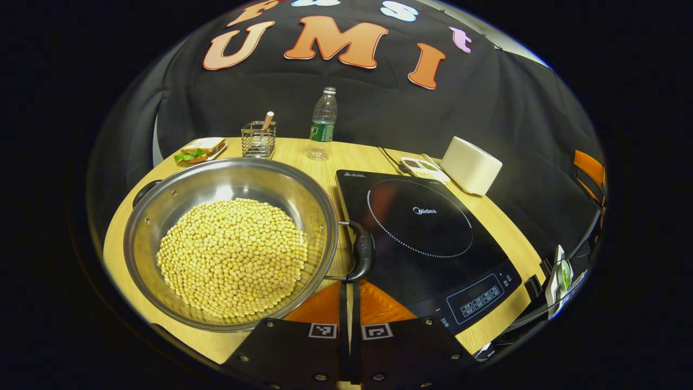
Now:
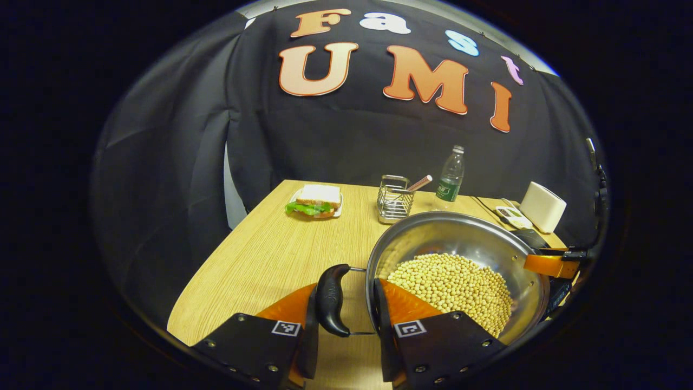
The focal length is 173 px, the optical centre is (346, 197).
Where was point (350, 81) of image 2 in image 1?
[257, 51]
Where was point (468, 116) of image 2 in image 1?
[378, 70]
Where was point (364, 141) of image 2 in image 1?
[264, 100]
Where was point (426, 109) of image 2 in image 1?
[329, 65]
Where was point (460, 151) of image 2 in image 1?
[331, 92]
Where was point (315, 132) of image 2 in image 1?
[224, 97]
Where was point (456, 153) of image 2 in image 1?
[326, 94]
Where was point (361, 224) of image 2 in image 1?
hidden
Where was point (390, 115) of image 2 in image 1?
[289, 74]
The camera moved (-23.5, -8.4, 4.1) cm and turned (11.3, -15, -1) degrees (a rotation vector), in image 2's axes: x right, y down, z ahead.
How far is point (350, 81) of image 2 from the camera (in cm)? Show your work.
Same point in image 1: (257, 51)
Lens distortion: too large to triangulate
Estimated depth ~ 51.2 cm
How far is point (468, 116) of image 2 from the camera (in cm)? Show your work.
Same point in image 1: (378, 70)
Lens distortion: too large to triangulate
Estimated depth ~ 52.4 cm
